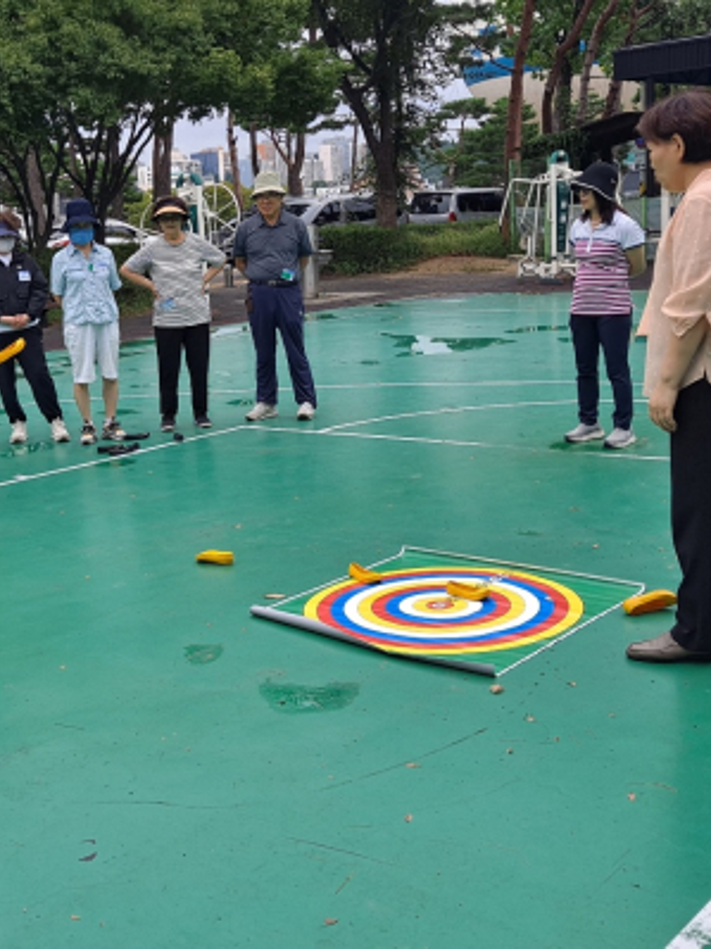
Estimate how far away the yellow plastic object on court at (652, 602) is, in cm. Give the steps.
Opposite edges: (622, 608), (676, 596)
Real size ≈ 22.2 cm
Apparent size = √((676 − 622)² + (608 − 596)²) = 55 px
Focal length ≈ 1280 px
Depth = focal length × real size ÷ apparent size = 1280 × 22.2 ÷ 55 = 516.7 cm
